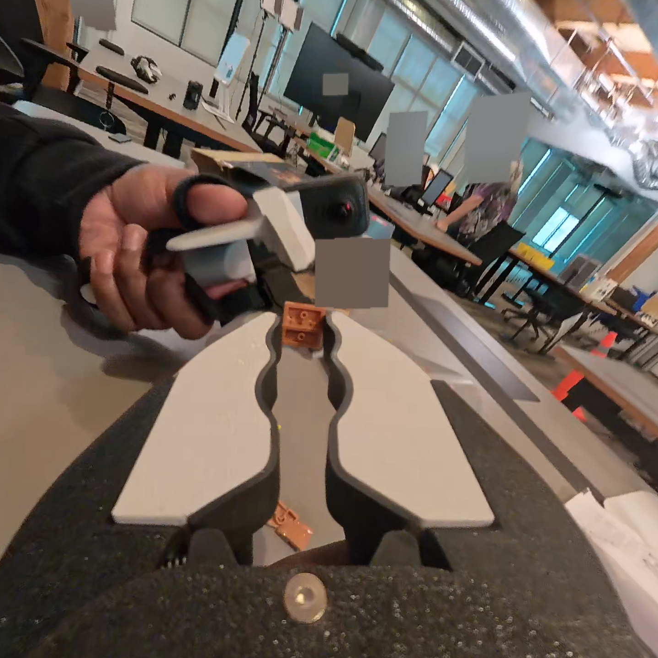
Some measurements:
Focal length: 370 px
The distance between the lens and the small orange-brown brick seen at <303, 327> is 14.2 cm.
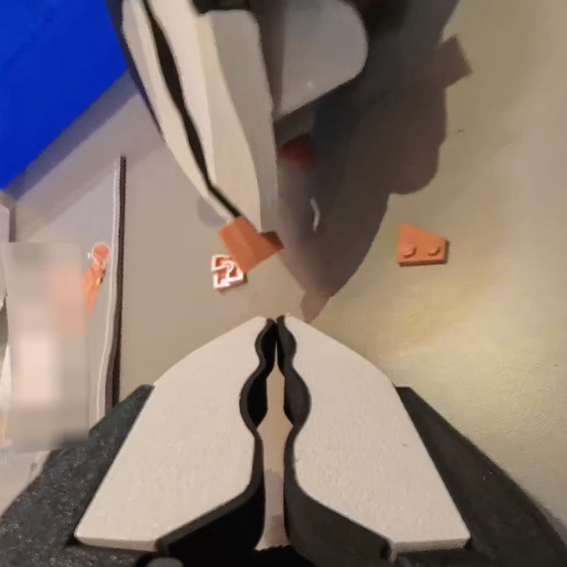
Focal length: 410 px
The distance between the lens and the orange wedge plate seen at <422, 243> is 14.5 cm.
